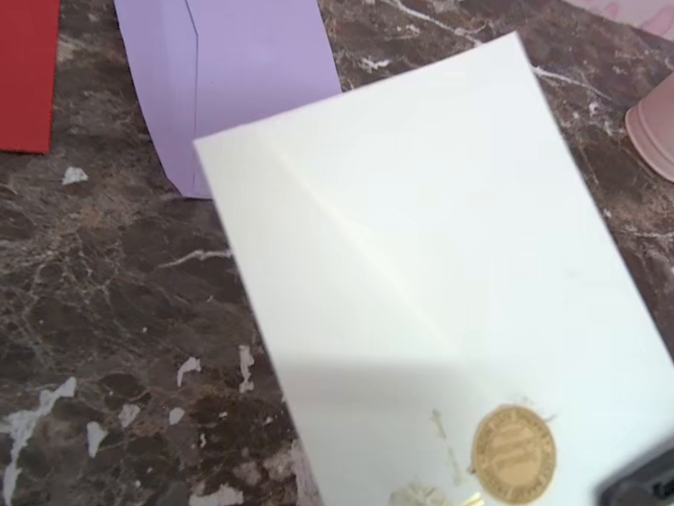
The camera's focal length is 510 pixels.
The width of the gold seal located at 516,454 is 0.9 inches.
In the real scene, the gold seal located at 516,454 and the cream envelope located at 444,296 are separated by 1.8 inches, point to point.
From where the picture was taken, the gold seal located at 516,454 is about 5.5 inches away.
